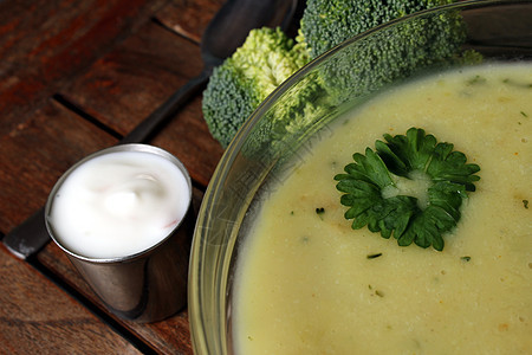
Operator: What's the actual width across the green herb garnish located at column 403, row 206?
Robot: 2.0 in.
Operator: Can I get the width of the white cream located at column 118, row 204?
Robot: 2.3 in.
Operator: How far back from the lens is the green herb garnish located at column 403, row 206?
Robot: 14.0 in.
Operator: From the image, estimate how long the small silver cup located at column 140, row 270 really is.
Robot: 2.8 in.
Operator: How far is the broccoli floret located at column 248, row 79 away from the white cream located at column 118, row 204?
Robot: 3.4 in.
